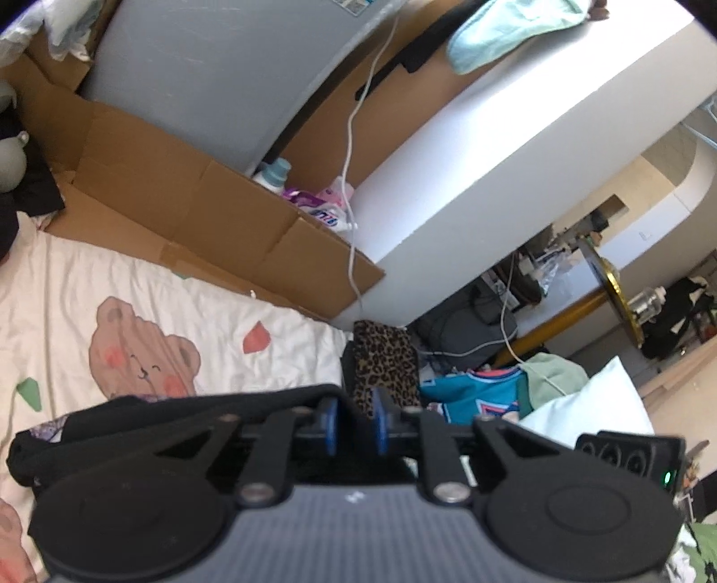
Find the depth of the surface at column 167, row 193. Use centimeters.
The camera is 56.7 centimeters from the surface at column 167, row 193.

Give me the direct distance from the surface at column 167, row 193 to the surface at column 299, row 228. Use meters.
It comes to 0.290 meters.

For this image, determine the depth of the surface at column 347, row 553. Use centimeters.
It's about 4.5 centimeters away.

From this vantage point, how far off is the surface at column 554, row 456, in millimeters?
67 millimeters.

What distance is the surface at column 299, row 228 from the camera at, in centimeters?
65.4 centimeters from the camera.

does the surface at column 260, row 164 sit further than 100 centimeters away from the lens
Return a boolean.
false

